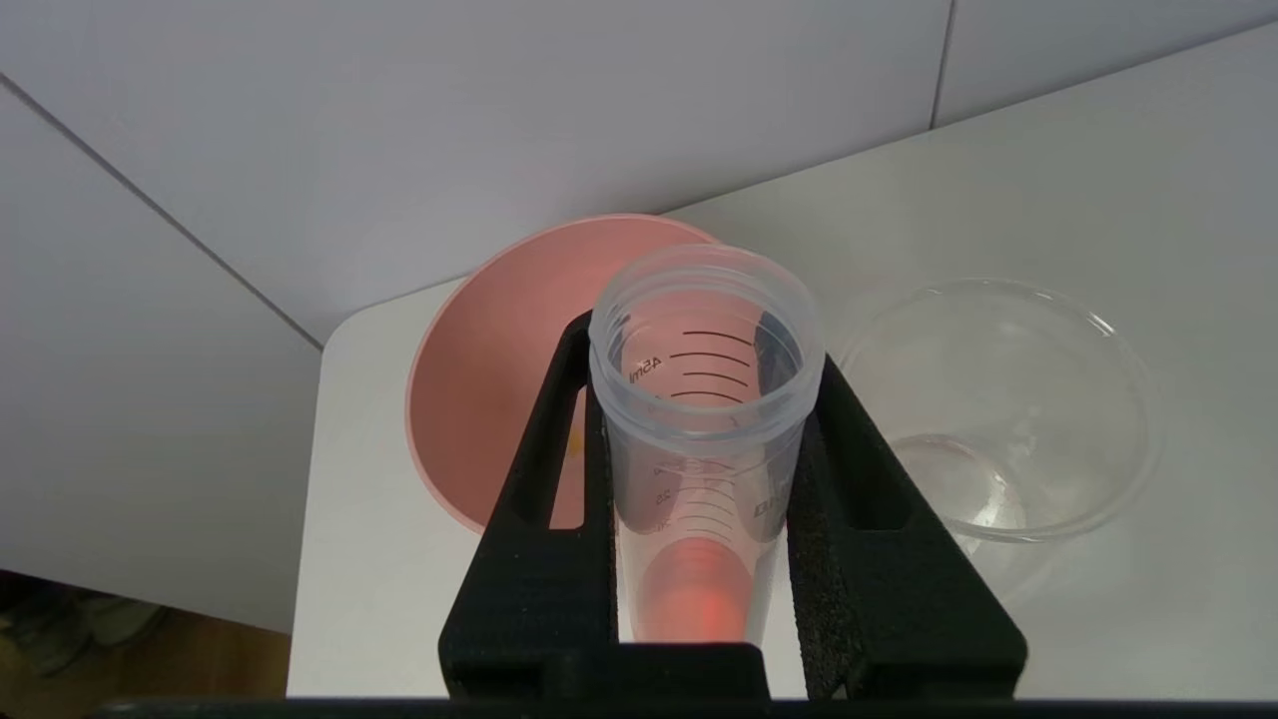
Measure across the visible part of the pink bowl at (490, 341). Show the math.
True span ≈ 13.7 cm
Edge pixels: (419, 471), (627, 215)
Apparent span = √((627 − 419)² + (471 − 215)²) = 330 px
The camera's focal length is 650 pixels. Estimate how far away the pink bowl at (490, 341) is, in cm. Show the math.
Depth = focal length × true span / apparent span = 650 × 13.7 / 330 = 27.0 cm
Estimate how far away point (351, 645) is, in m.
0.299
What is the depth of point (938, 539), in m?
0.073
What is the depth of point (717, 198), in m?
0.377
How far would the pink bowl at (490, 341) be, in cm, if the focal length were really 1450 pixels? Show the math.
Depth = focal length × true span / apparent span = 1450 × 13.7 / 330 = 60.2 cm
